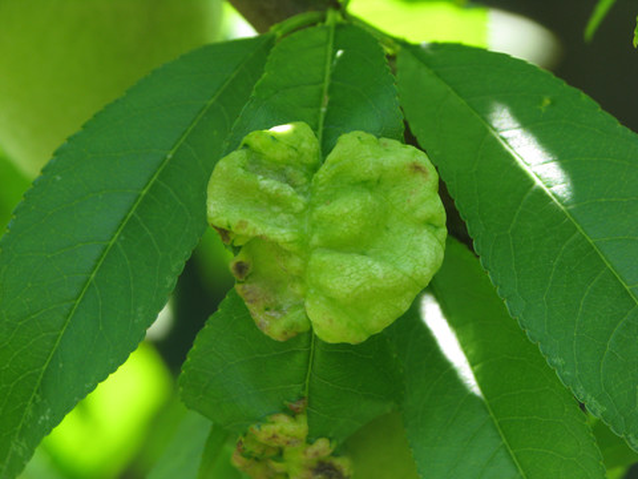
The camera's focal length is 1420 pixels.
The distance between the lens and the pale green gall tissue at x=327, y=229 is 21 centimetres.
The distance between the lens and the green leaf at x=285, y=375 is 23 centimetres.
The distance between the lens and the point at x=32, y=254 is 24 centimetres.
